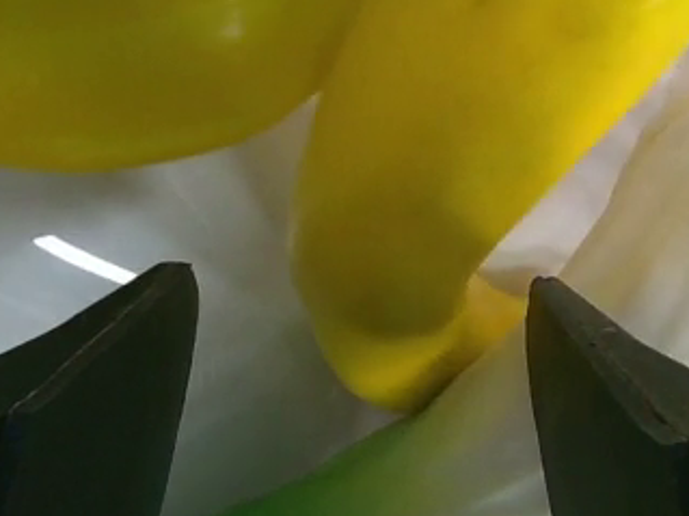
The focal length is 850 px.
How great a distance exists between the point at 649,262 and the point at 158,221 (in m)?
0.09

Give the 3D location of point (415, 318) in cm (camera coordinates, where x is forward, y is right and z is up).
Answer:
(13.8, 1.2, -1.0)

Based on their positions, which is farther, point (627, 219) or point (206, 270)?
point (206, 270)

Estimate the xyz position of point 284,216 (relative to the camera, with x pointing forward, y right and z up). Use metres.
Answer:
(0.182, -0.013, 0.009)

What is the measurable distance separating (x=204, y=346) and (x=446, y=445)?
2.64 inches

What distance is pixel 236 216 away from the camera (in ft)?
0.58

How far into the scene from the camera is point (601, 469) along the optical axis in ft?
0.32

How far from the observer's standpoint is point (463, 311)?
143 millimetres

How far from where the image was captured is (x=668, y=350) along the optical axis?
132mm

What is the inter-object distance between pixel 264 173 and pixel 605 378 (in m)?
0.10

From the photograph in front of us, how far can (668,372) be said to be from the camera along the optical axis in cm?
9.7

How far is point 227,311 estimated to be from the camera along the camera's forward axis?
188 millimetres

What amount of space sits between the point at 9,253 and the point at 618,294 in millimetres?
110

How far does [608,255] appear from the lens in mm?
144

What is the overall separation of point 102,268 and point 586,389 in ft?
0.34

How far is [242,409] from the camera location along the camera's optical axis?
203 mm

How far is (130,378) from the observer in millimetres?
119

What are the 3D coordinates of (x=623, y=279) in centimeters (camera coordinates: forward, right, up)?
(13.9, 4.6, -0.3)

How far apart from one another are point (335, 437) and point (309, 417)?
11 millimetres
